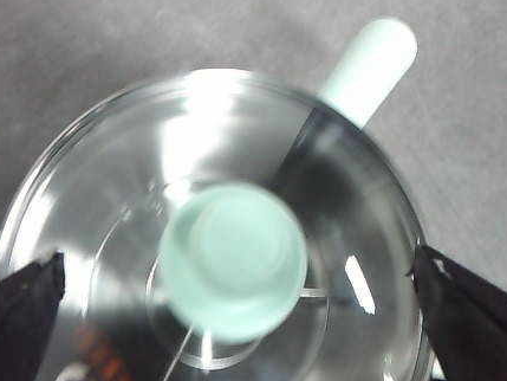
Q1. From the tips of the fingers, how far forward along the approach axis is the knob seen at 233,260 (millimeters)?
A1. 28 millimeters

